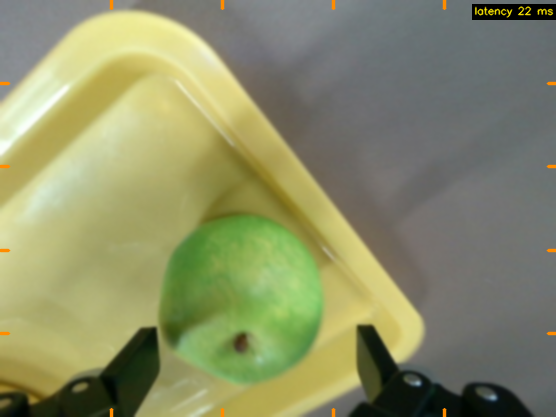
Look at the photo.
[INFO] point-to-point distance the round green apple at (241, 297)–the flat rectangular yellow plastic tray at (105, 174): 9.6 cm
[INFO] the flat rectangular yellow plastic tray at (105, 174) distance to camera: 17.1 cm
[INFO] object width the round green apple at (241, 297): 7.8 cm
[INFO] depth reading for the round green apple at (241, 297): 14.0 cm
